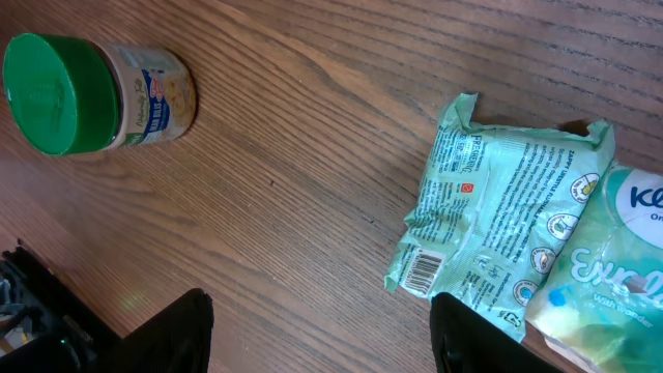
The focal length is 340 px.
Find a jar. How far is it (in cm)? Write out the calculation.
Position in the image: (102, 96)
Endpoints: (93, 150), (103, 43)
Span in pixels = sqrt((103 - 93)**2 + (150 - 43)**2) = 107 px
Physical span ~ 6.2 cm
Distance = focal length * physical span / span in pixels = 340 * 6.2 / 107 = 19.7 cm
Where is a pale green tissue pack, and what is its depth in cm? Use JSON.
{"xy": [510, 180], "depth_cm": 14.4}
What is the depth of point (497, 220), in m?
0.158
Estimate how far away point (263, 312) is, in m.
0.270
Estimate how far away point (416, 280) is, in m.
0.186
